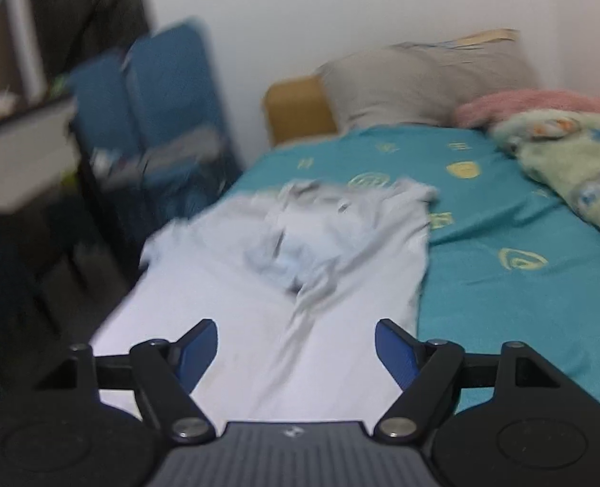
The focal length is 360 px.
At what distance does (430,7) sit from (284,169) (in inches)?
30.71

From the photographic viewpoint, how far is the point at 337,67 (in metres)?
0.994

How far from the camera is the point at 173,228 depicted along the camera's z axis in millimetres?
603

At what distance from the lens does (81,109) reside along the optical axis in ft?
4.253

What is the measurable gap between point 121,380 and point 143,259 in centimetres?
56.0

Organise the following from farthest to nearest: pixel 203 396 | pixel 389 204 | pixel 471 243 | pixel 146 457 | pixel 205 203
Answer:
pixel 205 203 → pixel 389 204 → pixel 471 243 → pixel 203 396 → pixel 146 457

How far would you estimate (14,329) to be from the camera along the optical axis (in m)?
1.151

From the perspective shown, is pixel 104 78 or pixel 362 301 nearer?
pixel 362 301

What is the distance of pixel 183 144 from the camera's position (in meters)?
1.211

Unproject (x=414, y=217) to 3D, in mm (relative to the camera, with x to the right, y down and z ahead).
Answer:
(158, -37, 473)

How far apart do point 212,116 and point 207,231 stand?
0.867 m

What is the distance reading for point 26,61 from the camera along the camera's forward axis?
1.345 metres

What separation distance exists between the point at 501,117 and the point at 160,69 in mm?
1205

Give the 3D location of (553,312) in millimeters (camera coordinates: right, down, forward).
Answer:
(273, 75, 308)

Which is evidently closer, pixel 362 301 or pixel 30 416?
pixel 30 416

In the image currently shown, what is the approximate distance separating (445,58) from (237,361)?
38.97 inches

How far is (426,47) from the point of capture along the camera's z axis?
91.8 cm

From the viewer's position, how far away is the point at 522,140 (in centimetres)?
58.1

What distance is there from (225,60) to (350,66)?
51.6 centimetres

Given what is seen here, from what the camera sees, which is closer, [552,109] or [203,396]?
[203,396]

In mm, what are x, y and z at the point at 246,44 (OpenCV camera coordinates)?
(-195, -729, 1146)

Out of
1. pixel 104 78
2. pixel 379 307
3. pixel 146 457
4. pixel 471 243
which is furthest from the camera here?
pixel 104 78

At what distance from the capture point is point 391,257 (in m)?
0.415
